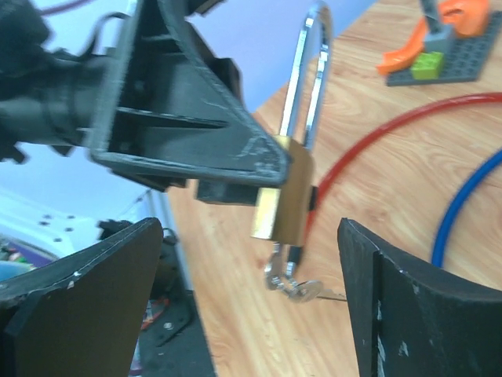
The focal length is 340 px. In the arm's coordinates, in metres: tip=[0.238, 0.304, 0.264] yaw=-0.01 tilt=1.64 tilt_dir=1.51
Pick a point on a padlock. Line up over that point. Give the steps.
Padlock: at (283, 203)
Where the gripper would land: (273, 253)
Offset right in the image ≈ 0.021 m
Offset up in the image ≈ 0.002 m
Image right, in the arm's axes = (cos(yaw), sin(yaw)) = (cos(-0.01), sin(-0.01)) = (1.000, -0.010)
Image up, in the arm's axes = (-sin(yaw), cos(yaw)) = (0.010, 1.000)
Move = offset right × image right + offset up × image up = 0.021 × (1.000, -0.010) + 0.002 × (0.010, 1.000) = (0.021, 0.002) m
Target = tip + move = (0.238, 0.304) + (0.021, 0.002) = (0.259, 0.306) m
Length of the move = √(0.021² + 0.002²) = 0.021 m
Lined up to begin with (within 0.02 m)? 0.021 ≥ 0.02, so no
